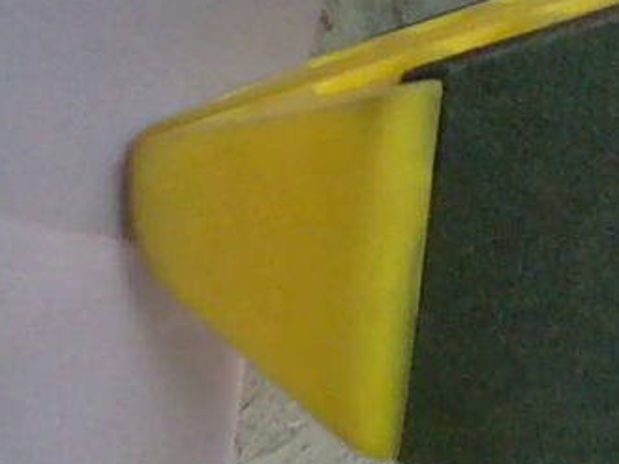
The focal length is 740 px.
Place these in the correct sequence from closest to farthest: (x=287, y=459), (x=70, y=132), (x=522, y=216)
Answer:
(x=522, y=216) → (x=70, y=132) → (x=287, y=459)

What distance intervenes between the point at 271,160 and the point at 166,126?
0.021m

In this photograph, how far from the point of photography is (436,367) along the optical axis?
64 mm

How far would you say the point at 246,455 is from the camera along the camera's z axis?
0.112 m

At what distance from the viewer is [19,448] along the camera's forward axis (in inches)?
3.27

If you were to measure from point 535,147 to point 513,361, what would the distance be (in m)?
0.019

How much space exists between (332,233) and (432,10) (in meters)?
0.071

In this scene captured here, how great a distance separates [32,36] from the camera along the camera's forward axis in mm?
75

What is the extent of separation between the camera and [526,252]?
61mm

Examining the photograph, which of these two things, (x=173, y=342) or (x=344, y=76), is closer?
(x=344, y=76)

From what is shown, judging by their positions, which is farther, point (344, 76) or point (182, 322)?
point (182, 322)

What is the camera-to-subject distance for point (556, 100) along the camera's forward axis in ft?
0.186

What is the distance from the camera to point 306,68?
95 millimetres

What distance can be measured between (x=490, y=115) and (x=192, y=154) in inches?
1.24

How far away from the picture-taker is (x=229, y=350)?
10.5 cm

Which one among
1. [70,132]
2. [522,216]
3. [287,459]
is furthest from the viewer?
[287,459]

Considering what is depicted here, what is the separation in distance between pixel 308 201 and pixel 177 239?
21 millimetres

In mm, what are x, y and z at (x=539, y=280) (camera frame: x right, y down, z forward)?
(19, 4, 61)

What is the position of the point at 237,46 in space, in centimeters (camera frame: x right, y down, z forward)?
(-0.9, -2.3, 9.4)

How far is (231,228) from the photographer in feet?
0.240

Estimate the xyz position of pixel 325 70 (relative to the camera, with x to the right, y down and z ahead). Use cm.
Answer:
(0.2, -1.8, 8.5)
